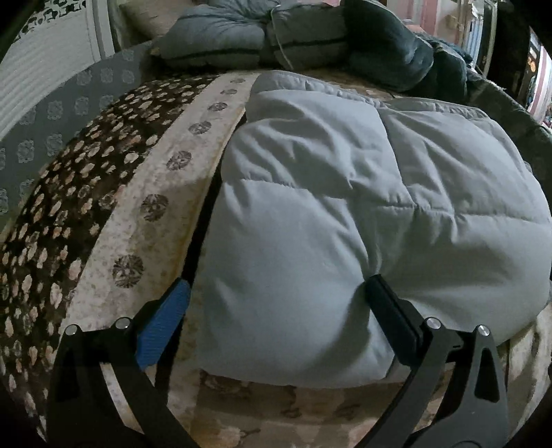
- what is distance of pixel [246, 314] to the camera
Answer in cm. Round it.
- ~10cm
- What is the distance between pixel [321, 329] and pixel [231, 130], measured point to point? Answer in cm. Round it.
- ~38cm
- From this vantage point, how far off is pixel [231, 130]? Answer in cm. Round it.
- ~38cm
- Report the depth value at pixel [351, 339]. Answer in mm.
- ~93mm
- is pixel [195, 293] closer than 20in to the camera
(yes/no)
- yes
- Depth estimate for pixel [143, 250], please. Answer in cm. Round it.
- ~23cm
